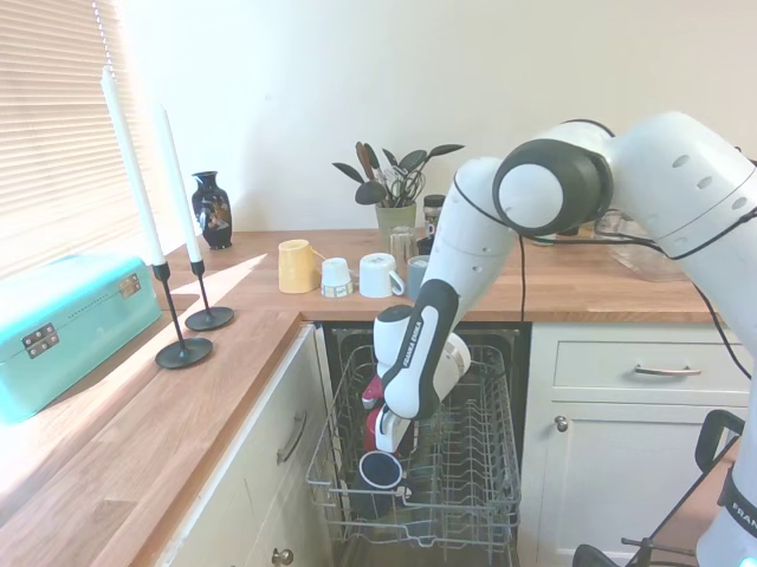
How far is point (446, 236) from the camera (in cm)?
66.5
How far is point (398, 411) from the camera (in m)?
0.869
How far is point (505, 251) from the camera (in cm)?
65.3
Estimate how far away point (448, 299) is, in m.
0.655
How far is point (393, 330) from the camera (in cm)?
80.7
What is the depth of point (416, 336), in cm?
69.7
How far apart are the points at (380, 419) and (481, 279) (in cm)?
33.7
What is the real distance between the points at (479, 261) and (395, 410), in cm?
35.8
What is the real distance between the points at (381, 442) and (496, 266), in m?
0.405
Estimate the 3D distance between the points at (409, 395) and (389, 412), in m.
0.152
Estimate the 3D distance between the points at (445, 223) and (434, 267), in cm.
6.6
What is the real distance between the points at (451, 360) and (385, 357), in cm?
12.5
